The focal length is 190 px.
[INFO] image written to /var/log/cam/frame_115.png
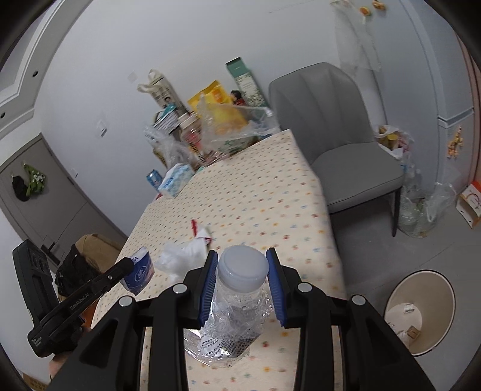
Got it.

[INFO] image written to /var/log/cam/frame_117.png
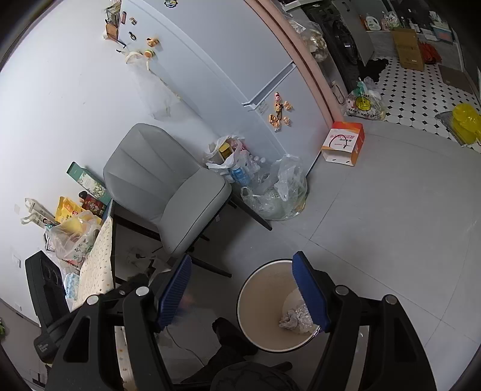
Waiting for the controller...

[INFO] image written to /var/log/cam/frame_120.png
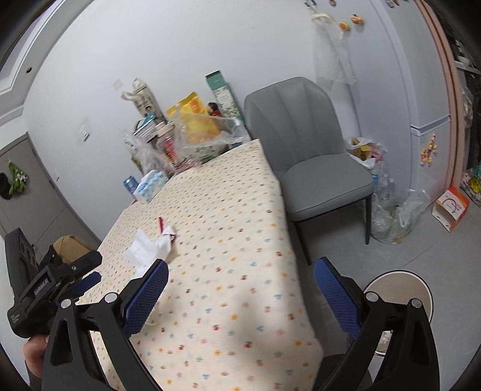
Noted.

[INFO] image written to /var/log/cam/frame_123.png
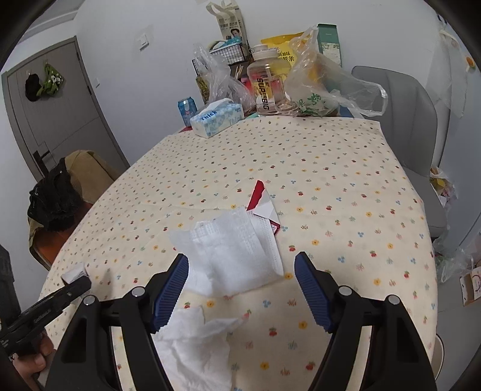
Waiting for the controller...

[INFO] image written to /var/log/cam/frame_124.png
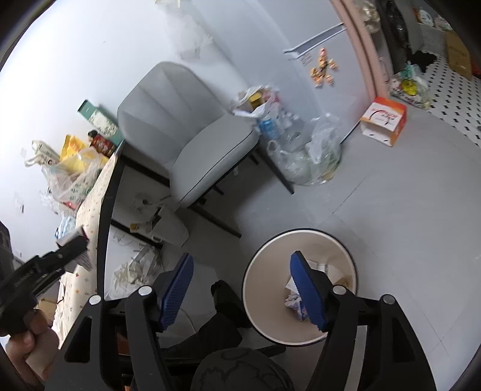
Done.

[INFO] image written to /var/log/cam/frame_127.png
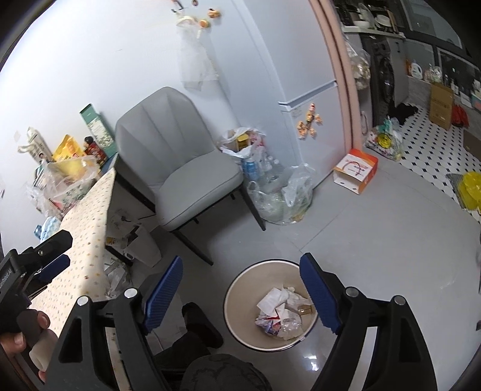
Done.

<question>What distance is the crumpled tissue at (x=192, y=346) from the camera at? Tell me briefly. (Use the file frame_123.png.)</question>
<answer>5.2 inches from the camera.</answer>
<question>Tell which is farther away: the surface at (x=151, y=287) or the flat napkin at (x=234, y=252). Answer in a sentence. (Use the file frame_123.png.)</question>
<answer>The flat napkin at (x=234, y=252) sits farther back.</answer>
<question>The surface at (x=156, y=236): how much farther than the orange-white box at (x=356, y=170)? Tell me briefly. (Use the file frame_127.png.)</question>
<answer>18.0 inches farther.</answer>
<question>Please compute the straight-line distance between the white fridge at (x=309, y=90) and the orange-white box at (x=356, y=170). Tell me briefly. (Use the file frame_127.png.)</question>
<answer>20.9 inches or so.</answer>
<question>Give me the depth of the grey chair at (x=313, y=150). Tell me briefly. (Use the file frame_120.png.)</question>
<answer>Maybe 37.4 inches.</answer>
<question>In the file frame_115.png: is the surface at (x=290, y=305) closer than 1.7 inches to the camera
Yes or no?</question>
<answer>No.</answer>
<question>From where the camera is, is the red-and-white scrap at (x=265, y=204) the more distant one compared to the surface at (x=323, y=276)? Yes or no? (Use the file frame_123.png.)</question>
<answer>Yes.</answer>
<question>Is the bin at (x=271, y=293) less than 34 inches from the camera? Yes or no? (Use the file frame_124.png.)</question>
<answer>Yes.</answer>
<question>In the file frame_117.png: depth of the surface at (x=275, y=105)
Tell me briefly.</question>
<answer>30.3 inches or so.</answer>
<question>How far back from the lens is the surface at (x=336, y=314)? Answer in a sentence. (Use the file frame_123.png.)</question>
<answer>I'd estimate 2.4 inches.</answer>
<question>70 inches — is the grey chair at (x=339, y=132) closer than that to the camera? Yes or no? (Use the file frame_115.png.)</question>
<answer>Yes.</answer>
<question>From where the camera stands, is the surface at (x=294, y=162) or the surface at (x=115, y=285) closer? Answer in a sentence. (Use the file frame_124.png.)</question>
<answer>The surface at (x=294, y=162) is closer to the camera.</answer>
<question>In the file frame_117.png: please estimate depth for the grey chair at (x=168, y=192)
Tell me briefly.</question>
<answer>Around 40.8 inches.</answer>
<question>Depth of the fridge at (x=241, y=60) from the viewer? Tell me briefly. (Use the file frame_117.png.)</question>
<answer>Looks like 23.8 inches.</answer>
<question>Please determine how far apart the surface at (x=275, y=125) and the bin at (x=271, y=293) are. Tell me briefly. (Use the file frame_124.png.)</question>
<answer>Somewhere around 28.2 inches.</answer>
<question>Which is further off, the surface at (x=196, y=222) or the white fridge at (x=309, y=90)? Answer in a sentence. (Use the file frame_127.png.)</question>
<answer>The more distant is the surface at (x=196, y=222).</answer>
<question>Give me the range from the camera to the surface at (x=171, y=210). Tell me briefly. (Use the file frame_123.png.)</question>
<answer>Roughly 11.1 inches.</answer>
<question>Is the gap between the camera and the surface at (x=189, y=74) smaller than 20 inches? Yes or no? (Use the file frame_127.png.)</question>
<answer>No.</answer>
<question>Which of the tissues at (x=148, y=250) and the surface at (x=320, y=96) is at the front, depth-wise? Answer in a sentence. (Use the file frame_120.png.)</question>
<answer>The tissues at (x=148, y=250) are closer to the camera.</answer>
